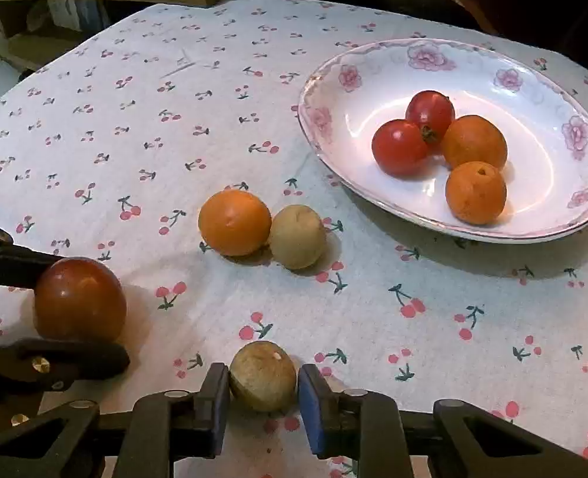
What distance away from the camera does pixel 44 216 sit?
231 millimetres

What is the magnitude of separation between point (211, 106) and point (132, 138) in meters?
0.06

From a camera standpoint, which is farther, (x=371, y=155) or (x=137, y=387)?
(x=371, y=155)

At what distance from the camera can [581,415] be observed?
0.473 feet

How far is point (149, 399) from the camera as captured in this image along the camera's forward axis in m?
0.09

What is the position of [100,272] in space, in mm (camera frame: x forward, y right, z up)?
(165, -78, -13)

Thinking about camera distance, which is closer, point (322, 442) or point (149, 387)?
point (322, 442)

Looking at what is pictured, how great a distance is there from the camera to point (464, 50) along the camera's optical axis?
0.27m

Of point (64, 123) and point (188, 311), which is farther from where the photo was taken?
point (64, 123)

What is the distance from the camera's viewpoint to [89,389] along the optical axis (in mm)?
165

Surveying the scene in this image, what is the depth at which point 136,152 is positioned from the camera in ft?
0.86

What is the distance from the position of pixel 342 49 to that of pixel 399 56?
0.07 m

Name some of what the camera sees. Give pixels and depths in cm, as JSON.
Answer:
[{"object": "small brown fruit", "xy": [262, 375], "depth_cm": 13.5}]

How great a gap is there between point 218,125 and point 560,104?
22.5cm

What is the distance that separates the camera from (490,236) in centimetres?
16.5

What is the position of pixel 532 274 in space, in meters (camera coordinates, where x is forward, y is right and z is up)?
(0.191, 0.118, -0.016)

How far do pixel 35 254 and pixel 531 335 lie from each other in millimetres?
221

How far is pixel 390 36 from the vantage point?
348 mm
